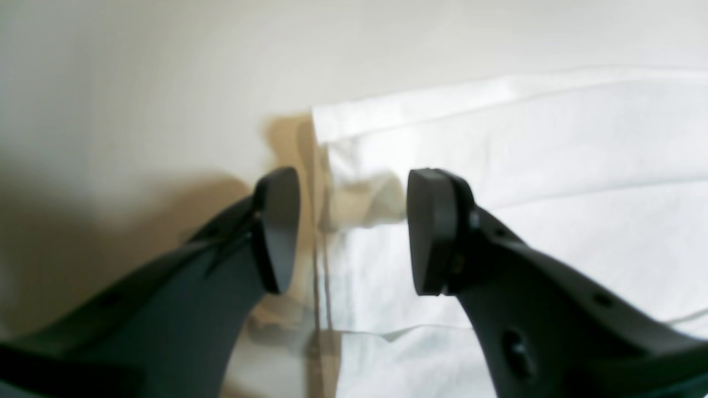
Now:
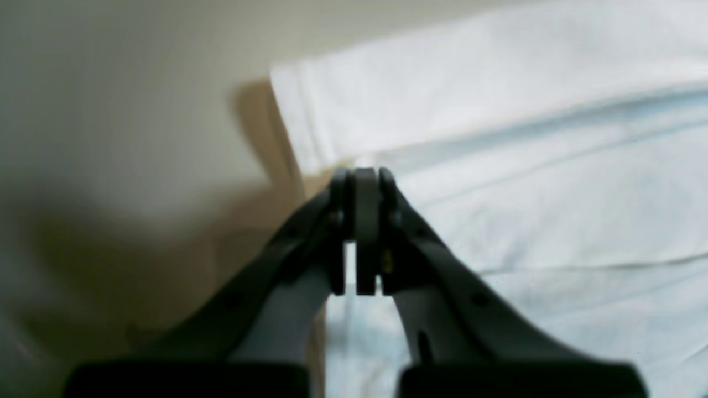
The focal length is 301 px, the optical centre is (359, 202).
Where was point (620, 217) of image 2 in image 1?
[614, 275]
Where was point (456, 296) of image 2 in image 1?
on the gripper
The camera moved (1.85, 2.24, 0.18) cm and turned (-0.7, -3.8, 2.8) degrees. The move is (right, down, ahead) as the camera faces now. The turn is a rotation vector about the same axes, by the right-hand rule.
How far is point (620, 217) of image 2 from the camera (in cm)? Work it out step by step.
Same point in image 1: (614, 275)
Lens distortion: small
With the camera's turn undone = (614, 275) rotated by (0.7, 3.8, -2.8) degrees = (653, 262)
Shift in y = 262 − 217 = 45 px
Pixels from centre = 262 − 202 = 60 px
Depth = (focal length × move down − pixels from centre × move ahead) / shift = (301 × 2.24 − 60 × 0.18) / 45 = (674.24 − 10.8) / 45 = 663.44 / 45 = 14.7 cm
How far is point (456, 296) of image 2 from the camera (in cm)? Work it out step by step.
Same point in image 1: it moves with the camera, so can't triangulate
Depth ≈ 6.4 cm
